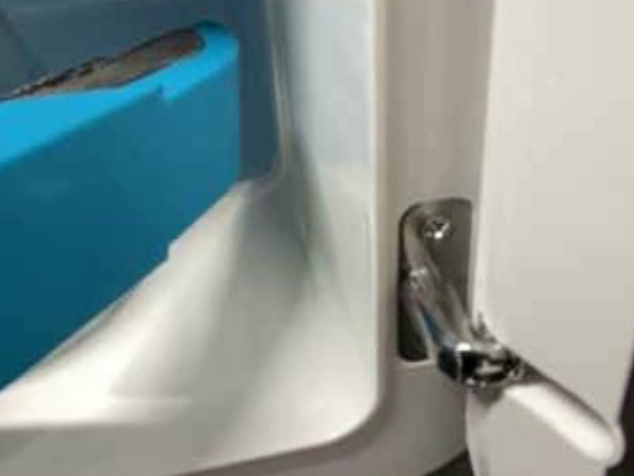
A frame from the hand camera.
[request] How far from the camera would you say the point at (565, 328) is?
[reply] 115 mm.
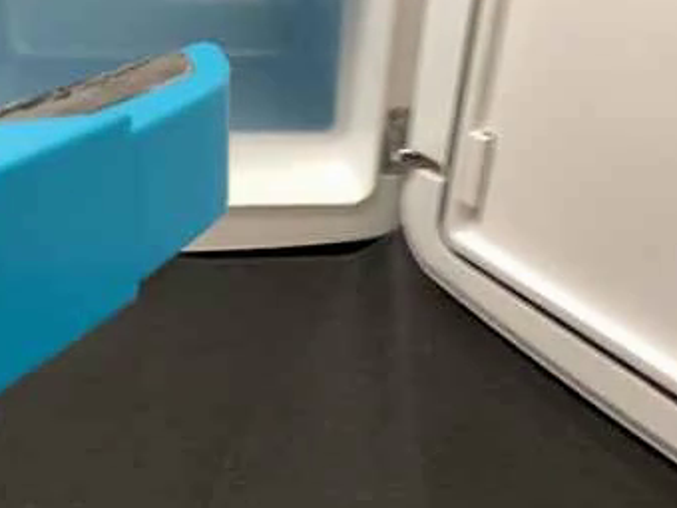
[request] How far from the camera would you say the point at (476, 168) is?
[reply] 373 mm.
